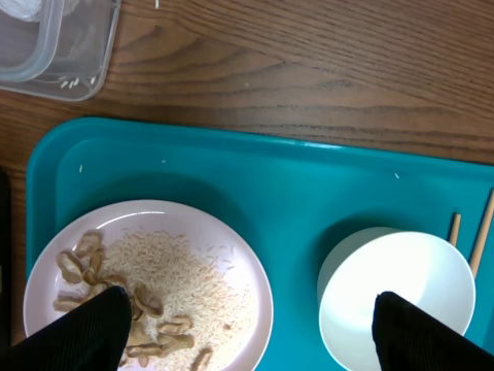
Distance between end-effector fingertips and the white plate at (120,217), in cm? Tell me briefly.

Close to 18.6cm.

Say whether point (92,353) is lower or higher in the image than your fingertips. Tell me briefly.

In the image, point (92,353) appears lower than the fingertips.

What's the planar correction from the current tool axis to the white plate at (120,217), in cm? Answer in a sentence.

The gripper should go 10.0cm to the left and 6.0cm down.

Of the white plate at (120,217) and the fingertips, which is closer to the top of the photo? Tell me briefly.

The white plate at (120,217) is nearer the top of the photo than the fingertips.

